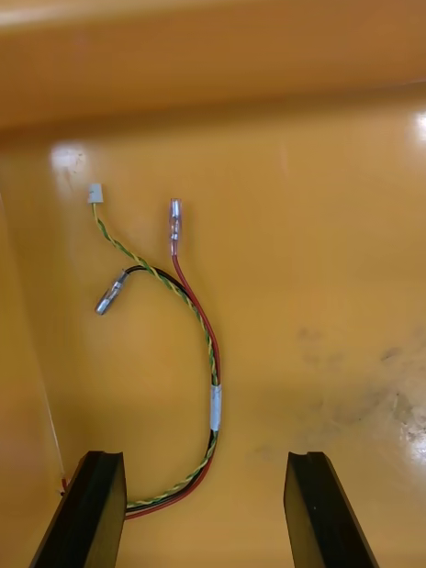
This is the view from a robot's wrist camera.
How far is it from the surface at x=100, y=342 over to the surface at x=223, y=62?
4.8 in
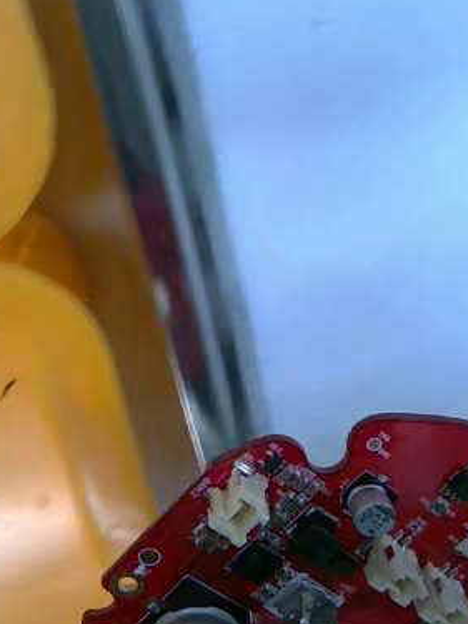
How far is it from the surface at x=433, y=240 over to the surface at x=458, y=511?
4.8 in
